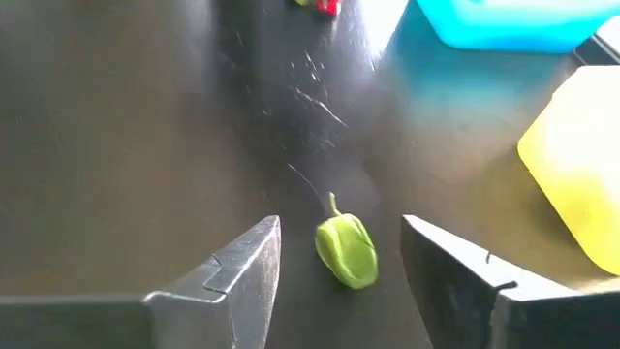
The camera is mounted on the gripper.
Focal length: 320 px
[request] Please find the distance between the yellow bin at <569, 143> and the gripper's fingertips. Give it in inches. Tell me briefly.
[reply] 7.2 inches, roughly.
